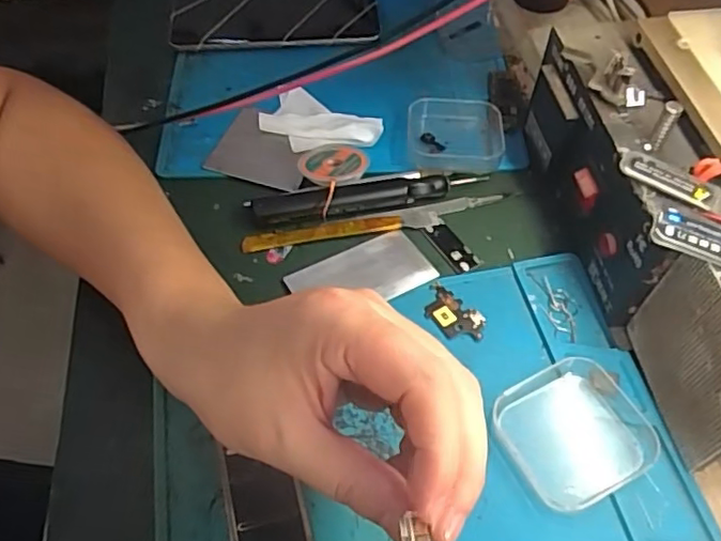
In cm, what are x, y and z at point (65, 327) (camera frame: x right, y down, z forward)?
(-57.7, 11.2, 123.5)

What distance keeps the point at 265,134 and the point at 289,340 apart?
0.826 ft

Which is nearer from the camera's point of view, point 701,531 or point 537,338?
point 701,531

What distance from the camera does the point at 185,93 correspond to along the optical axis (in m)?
0.461

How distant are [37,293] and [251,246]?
1072mm

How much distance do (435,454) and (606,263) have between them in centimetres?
19.1

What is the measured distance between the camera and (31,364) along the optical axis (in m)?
1.162

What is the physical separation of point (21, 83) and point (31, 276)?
105.4 centimetres

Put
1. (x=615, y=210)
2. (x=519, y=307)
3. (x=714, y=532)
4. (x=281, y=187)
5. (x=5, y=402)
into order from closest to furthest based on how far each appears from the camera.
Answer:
(x=714, y=532), (x=615, y=210), (x=519, y=307), (x=281, y=187), (x=5, y=402)

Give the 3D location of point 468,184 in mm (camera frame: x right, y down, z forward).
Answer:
(70, -56, 411)

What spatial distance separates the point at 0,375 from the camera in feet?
3.695

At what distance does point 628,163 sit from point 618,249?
0.152 feet

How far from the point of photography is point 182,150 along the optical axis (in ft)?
1.409

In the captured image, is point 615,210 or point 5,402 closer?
point 615,210

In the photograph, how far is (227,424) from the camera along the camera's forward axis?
0.235 m

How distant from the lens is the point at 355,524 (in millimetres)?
288

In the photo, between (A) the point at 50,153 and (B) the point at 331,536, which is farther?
(A) the point at 50,153

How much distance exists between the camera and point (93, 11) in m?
0.954

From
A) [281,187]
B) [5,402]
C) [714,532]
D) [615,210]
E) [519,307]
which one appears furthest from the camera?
[5,402]

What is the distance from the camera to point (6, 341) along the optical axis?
1189mm

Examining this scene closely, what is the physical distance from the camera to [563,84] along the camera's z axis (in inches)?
14.25

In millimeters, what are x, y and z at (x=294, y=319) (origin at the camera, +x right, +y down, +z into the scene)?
(-23, 17, 219)

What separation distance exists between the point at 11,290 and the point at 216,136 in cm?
103.4
